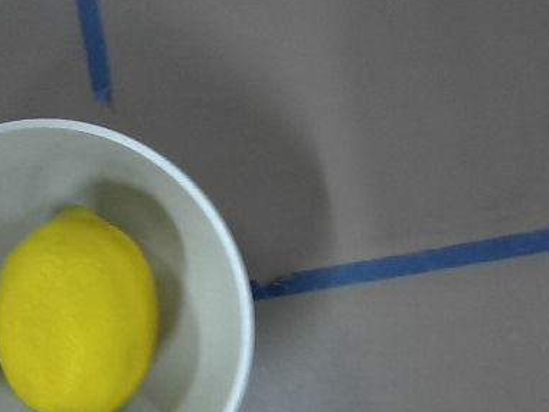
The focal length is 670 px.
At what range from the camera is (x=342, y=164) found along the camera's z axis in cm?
29.7

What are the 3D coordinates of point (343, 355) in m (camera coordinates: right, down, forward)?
(0.031, 0.067, 0.302)

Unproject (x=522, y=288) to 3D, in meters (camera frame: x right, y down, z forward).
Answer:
(0.107, 0.036, 0.294)

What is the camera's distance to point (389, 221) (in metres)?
0.296

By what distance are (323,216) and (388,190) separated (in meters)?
0.030

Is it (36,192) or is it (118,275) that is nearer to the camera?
(118,275)

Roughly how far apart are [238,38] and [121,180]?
8.1cm

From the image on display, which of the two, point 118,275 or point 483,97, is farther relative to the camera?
point 483,97

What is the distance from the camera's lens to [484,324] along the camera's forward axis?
0.970ft

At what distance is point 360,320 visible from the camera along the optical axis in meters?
0.300

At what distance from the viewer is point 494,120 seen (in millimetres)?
290

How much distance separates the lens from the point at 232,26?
0.973 ft

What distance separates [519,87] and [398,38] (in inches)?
2.16

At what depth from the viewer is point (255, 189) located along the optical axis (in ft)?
0.987

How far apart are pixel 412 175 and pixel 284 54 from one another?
0.077 meters

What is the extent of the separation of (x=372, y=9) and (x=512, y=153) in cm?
8.6

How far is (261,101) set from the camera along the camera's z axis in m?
0.298

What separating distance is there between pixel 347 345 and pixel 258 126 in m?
0.106

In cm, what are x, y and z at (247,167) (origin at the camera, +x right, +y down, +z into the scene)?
(-1.2, -1.7, 30.0)

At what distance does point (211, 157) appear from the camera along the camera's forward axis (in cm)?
30.1
